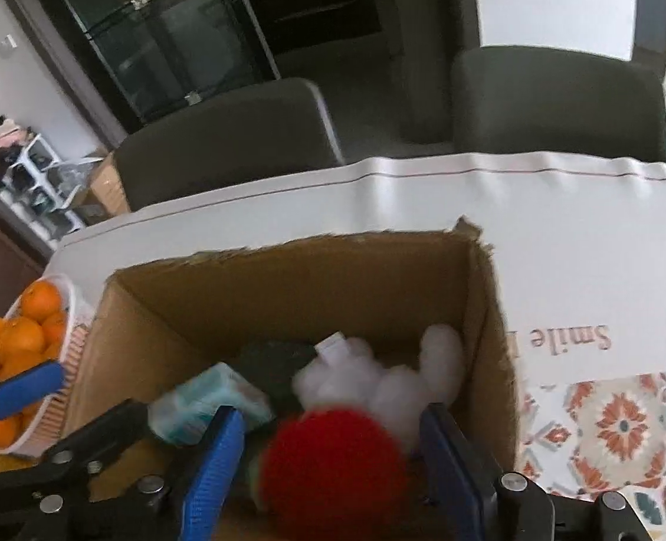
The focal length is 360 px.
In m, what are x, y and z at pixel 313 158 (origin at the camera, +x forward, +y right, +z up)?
(0.477, -0.026, 0.152)

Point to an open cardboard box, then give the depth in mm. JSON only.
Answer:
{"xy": [495, 324], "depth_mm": 141}

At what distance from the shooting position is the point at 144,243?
1.639 feet

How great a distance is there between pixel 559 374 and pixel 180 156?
0.55 m

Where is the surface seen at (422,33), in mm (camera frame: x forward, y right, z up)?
(1164, 341, 928)

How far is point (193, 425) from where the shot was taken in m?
0.21

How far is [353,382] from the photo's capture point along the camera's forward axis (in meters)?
0.20

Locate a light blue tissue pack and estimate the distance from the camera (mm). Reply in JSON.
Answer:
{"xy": [206, 400], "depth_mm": 207}

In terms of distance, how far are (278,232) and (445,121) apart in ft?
4.42

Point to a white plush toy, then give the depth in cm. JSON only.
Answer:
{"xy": [383, 376], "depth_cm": 21.7}

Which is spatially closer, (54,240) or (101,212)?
(101,212)

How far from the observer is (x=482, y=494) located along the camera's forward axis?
67 mm

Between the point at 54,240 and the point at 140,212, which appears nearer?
the point at 140,212

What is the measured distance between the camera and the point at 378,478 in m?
0.14

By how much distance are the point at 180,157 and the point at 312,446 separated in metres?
0.49

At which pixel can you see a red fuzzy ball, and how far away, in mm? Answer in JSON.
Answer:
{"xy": [337, 477], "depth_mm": 145}

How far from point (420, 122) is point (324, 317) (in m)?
1.51

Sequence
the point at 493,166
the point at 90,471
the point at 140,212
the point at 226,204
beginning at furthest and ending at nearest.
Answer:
1. the point at 140,212
2. the point at 226,204
3. the point at 493,166
4. the point at 90,471

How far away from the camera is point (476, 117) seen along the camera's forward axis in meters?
0.43

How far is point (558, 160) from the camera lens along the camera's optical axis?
386mm

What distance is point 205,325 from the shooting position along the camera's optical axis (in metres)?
0.27

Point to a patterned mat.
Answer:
(648, 442)
